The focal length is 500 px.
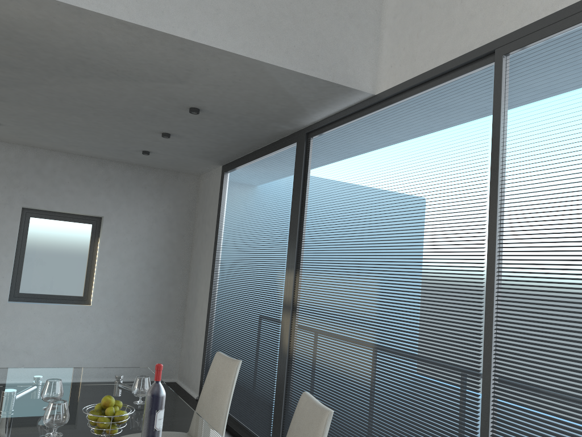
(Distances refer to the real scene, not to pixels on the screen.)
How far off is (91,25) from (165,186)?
3960 millimetres

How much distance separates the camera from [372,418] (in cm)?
296

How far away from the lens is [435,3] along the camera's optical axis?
294 cm

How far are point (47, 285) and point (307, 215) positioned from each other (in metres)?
3.81

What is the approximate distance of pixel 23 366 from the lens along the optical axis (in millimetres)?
5712

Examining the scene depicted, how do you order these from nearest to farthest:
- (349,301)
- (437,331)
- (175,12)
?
1. (437,331)
2. (175,12)
3. (349,301)

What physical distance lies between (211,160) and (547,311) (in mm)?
4311

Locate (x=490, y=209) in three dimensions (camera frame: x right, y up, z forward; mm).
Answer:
(947, 42, 2395)

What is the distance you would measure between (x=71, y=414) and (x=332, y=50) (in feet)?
8.28

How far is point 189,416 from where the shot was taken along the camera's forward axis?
2.46 m

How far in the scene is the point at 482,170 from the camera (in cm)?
250

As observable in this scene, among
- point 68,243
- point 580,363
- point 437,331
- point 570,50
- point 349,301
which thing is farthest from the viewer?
point 68,243

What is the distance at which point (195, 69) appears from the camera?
10.5ft

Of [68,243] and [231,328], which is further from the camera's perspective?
[68,243]

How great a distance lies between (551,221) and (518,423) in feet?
2.81

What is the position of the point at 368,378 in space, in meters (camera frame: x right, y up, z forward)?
(0.47, -0.96, 3.03)

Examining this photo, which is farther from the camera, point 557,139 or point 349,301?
point 349,301

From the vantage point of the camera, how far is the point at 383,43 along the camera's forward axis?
3.36 meters

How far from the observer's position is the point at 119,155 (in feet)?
19.4

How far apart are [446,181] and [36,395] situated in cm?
242

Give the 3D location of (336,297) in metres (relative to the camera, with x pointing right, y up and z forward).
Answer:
(0.32, -0.55, 3.52)

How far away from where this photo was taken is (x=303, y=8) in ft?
10.3
